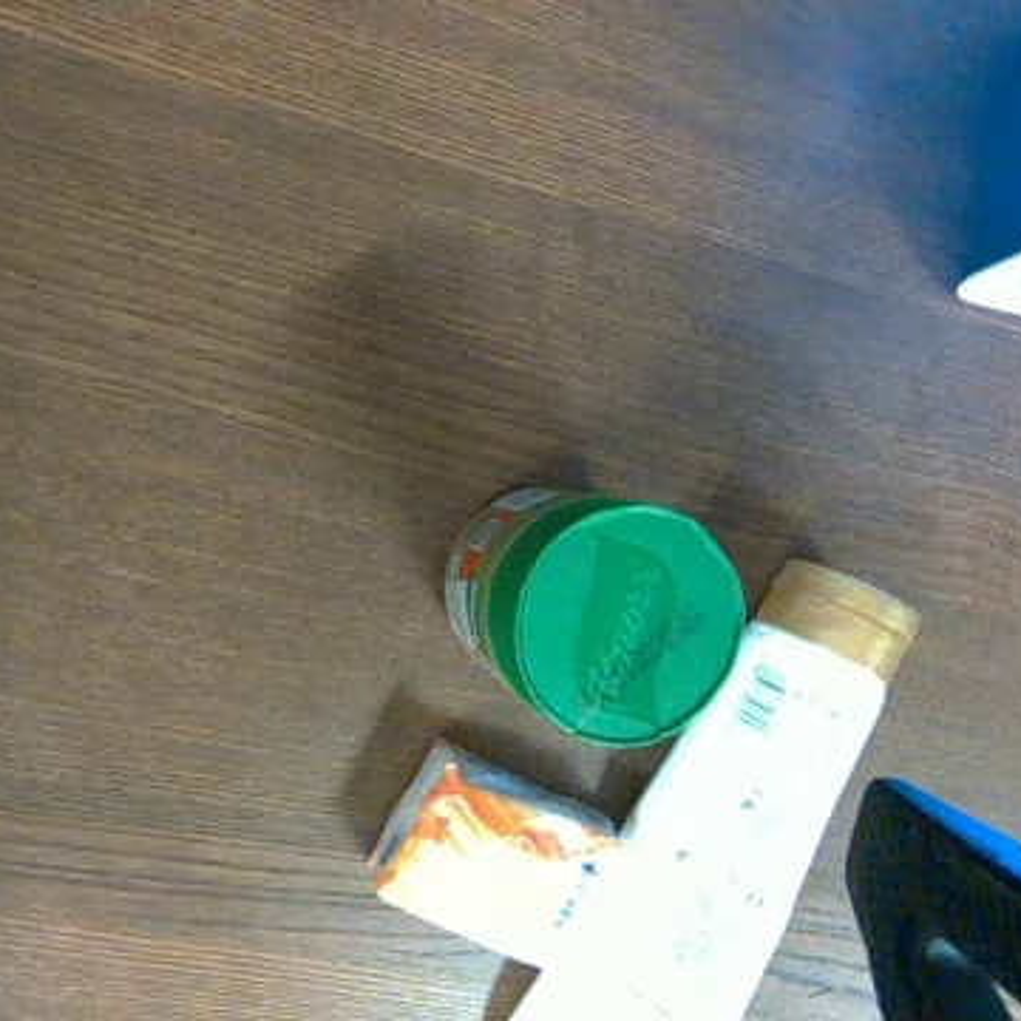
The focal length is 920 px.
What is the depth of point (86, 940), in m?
0.31
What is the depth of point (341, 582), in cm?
31.5
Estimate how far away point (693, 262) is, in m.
0.33
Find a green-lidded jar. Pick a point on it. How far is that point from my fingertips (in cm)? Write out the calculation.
Where the fingertips would meet: at (392, 837), depth ≈ 9.5 cm
Green-lidded jar: at (591, 582), depth ≈ 24.2 cm
Forward = object depth - fingertip depth = 24.2 - 9.5 = 14.7 cm
Right of the fingertips ≈ 5.0 cm
Down from the fingertips ≈ -1.5 cm
Straight-line distance = √(forward² + right² + down²) = √(14.7² + 5.0² + (-1.5)²) = 15.6 cm
